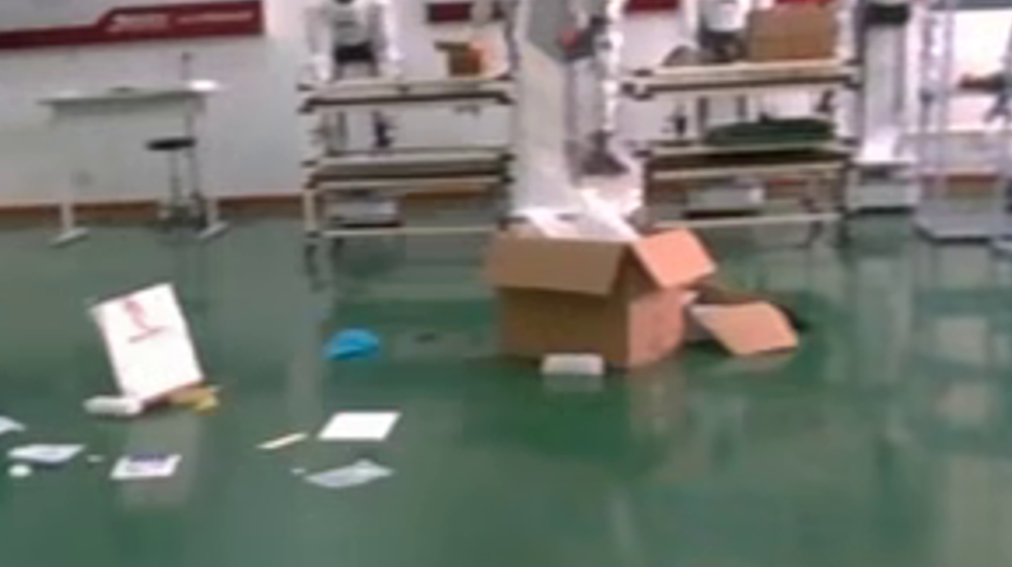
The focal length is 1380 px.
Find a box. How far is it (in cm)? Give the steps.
Location: (607, 295)
Opposite edges: (498, 301), (688, 301)
Span in pixels = 688 − 498 = 190 px
Physical span ≈ 59.6 cm
Distance from the camera = focal length × physical span ÷ span in pixels = 1380 × 59.6 ÷ 190 = 432.9 cm
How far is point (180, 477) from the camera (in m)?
3.694
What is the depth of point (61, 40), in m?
7.643
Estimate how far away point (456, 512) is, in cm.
336.2
